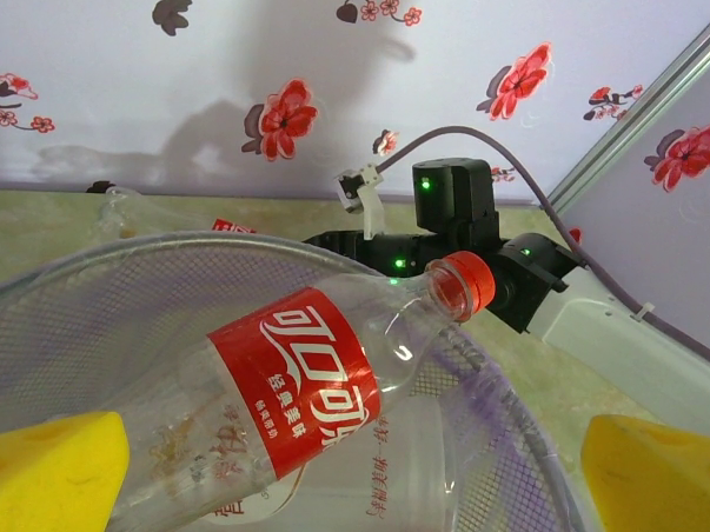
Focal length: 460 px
(1) If I drew a straight line from the point at (510, 293) to the point at (340, 285), how long would it be? Give it in cm.
Solution: 23.9
(2) Please report the distance between the lens and the point at (420, 60). Give it in cm.
Solution: 56.4
(3) is the point at (327, 20) further away than 20 cm from cam
Solution: yes
(4) Relative to the camera, is the point at (676, 37) nearer than the point at (340, 285)?
Solution: no
(5) Camera-to-point at (510, 293) range? Give it in cm.
Solution: 38.4
(6) What's the z-distance of the point at (562, 496) from the camera? Give it in cm.
Solution: 19.6
(7) How far is the point at (420, 60) located from the point at (676, 37)? Give it in cm.
Solution: 41.4
